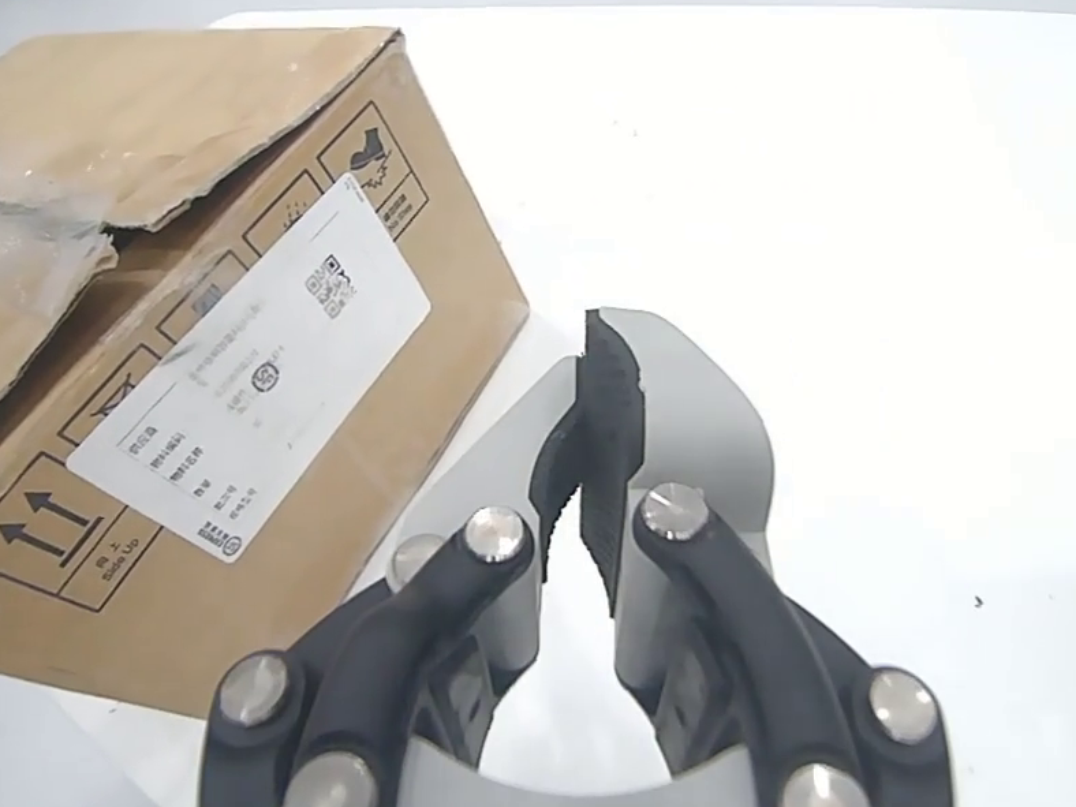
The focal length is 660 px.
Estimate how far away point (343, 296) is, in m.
0.255
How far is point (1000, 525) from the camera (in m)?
0.247
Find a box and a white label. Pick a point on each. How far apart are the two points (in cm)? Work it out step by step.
Box: pixel (213, 273), depth ≈ 20.7 cm
White label: pixel (225, 423), depth ≈ 22.5 cm
Difference across the image ≈ 5.0 cm
Depth difference = 22.5 - 20.7 = 1.8 cm
Total distance = √(difference across the image² + depth difference²) = √(5.0² + 1.8²) = 5.3 cm
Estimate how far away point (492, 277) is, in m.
0.332
